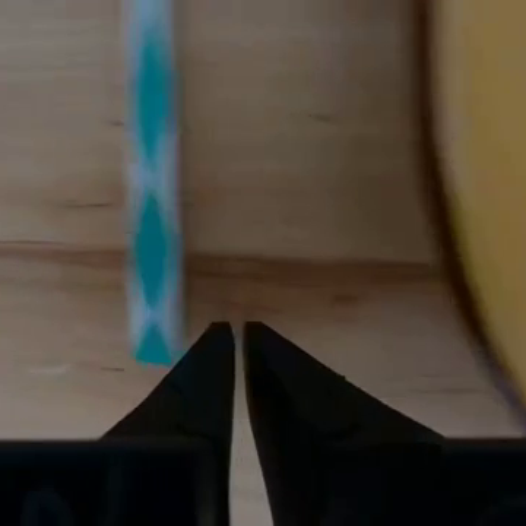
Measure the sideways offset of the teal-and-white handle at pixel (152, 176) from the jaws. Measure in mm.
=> 20 left
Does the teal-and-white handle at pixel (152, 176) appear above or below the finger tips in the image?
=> above
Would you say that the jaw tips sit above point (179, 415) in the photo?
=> yes
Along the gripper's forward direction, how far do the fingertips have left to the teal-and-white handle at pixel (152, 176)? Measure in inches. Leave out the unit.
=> 0.3
